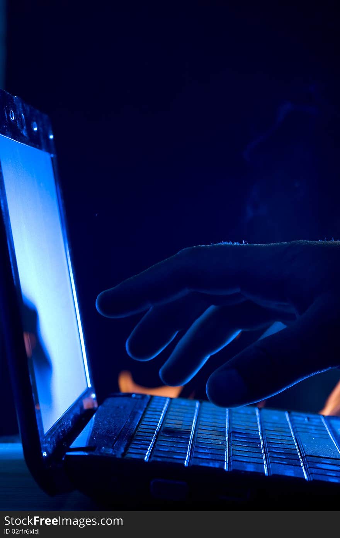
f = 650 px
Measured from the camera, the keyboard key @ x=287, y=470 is 30.5 cm away.
